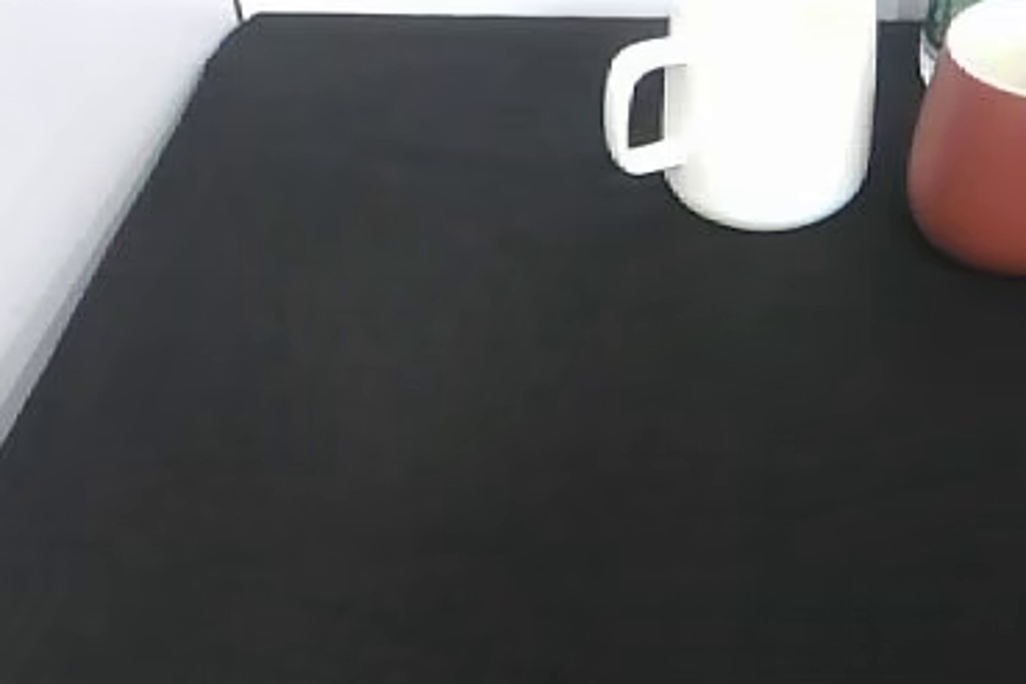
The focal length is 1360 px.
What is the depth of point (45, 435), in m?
0.478
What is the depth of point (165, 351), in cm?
50.8
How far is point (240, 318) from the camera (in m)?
0.522
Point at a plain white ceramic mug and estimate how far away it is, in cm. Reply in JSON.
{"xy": [766, 59], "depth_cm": 54.5}
